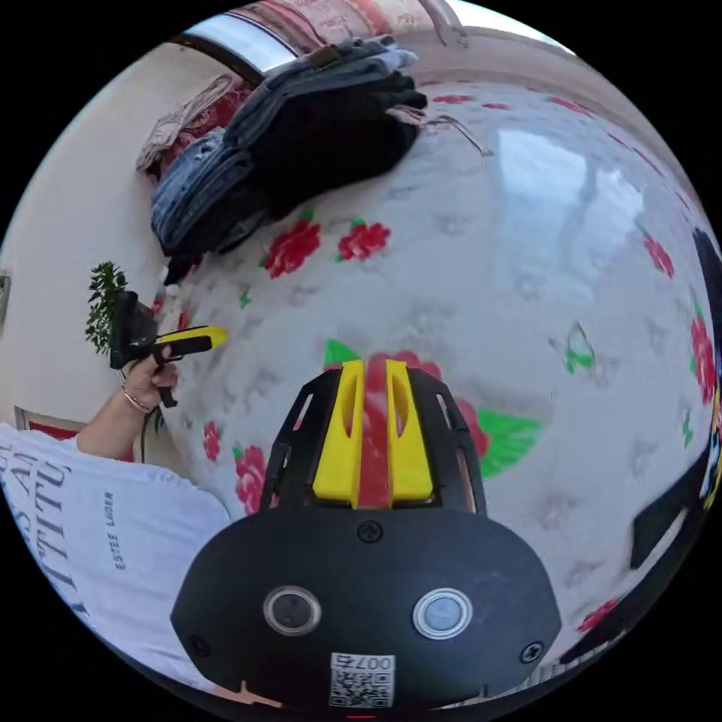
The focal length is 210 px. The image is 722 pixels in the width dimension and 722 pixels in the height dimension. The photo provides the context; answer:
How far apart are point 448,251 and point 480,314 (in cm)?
8.8

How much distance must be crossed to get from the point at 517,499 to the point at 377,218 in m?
0.378

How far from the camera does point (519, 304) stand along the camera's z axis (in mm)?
166

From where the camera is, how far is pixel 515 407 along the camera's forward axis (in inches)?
6.00

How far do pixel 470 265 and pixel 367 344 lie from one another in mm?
144

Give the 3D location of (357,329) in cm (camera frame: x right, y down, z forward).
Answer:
(-0.5, -4.3, 23.9)

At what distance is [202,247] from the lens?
1.416 ft

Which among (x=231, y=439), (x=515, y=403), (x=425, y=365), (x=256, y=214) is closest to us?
(x=515, y=403)

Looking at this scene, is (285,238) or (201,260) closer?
(285,238)

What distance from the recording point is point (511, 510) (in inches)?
5.19

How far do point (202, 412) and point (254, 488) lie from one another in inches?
8.78

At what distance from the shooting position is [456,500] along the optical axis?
54mm

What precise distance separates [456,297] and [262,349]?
0.282 m

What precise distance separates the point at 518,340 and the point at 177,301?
1.028m

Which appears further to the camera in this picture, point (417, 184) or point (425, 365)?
point (417, 184)

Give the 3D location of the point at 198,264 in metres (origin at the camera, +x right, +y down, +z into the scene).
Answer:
(-0.632, -0.397, 0.611)

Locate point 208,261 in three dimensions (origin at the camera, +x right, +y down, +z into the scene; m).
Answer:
(-0.527, -0.362, 0.555)

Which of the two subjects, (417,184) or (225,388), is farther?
(225,388)

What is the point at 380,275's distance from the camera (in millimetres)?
242

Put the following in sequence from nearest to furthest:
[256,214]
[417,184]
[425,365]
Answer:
[425,365], [417,184], [256,214]

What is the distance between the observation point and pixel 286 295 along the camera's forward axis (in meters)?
0.311

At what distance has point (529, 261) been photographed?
16.5cm

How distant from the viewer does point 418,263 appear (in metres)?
0.222
